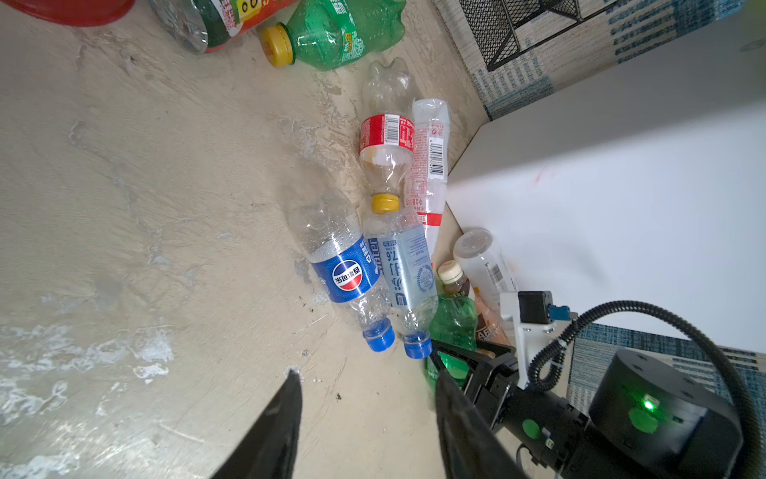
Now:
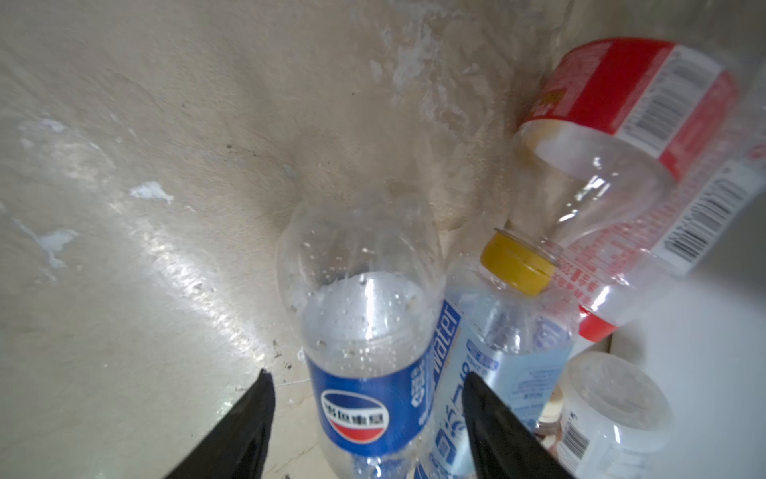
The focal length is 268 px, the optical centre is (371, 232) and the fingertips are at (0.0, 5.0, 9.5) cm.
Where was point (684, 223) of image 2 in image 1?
[431, 162]
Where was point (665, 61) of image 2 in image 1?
[384, 119]
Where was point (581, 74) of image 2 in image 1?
[367, 130]
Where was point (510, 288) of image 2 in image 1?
[387, 213]
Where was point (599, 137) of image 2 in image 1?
[381, 146]
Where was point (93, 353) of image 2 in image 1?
[216, 332]
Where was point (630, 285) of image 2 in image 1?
[432, 193]
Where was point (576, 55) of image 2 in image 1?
[364, 124]
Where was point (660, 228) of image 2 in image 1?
[426, 168]
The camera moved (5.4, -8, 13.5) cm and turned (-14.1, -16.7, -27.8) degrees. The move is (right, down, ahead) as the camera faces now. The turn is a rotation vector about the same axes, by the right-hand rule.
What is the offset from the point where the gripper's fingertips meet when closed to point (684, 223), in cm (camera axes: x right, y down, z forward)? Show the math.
Match in image 1: (431, 162)
Lens distortion: small
Corrected for the turn = (431, 162) rotated by (14.1, 16.7, 27.8) degrees = (581, 140)
Parallax in x = 581 − 684 = -103 px
Pixels from centre = 581 − 371 = 210 px
Depth = (focal length × move right − pixels from centre × move ahead) ÷ parallax = (268 × 5.4 − 210 × 13.5) ÷ (-103) = (1447.2 − 2835) ÷ (-103) = -1387.8 ÷ (-103) = 13.5 cm
Right of the camera = (x − centre x) × depth ÷ focal length = (684 − 371) × 13.5 ÷ 268 = 15.8 cm
Down from the camera = (y − centre y) × depth ÷ focal length = (223 − 232) × 13.5 ÷ 268 = -0.5 cm
From the fingertips = (right, down, depth) − fingertips = (15.8, -0.5, 13.5) − (0.0, 5.0, 9.5) = (15.8, -5.5, 4.0) cm
Between the fingers? no
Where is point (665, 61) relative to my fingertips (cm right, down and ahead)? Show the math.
Match in image 1: (384, 119)
Lens distortion: small, but non-square pixels can throw off triangulation
Depth ≈ 8.8 cm
Right of the camera ≈ 9.7 cm
Down from the camera ≈ -5.3 cm
From the fingertips = (right, down, depth) − fingertips = (9.7, -5.3, 8.8) − (0.0, 5.0, 9.5) = (9.7, -10.3, -0.7) cm
Between the fingers? no
